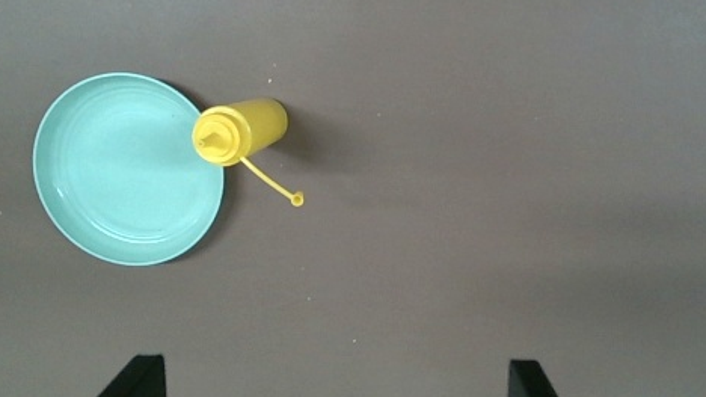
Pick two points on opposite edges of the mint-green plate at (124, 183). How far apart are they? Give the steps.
Physical span ≈ 19.9 cm
Edge pixels: (88, 78), (163, 261)
Span in the image = √((163 - 88)² + (261 - 78)²) = 198 px
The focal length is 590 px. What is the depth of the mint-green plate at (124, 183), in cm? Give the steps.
Distance = focal length · physical span / span in the image = 590 · 19.9 / 198 = 59.3 cm
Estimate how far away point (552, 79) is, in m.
0.575
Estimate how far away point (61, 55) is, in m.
0.599
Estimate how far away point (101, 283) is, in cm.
63.9
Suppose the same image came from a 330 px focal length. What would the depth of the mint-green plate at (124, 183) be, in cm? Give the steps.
Distance = focal length · physical span / span in the image = 330 · 19.9 / 198 = 33.2 cm
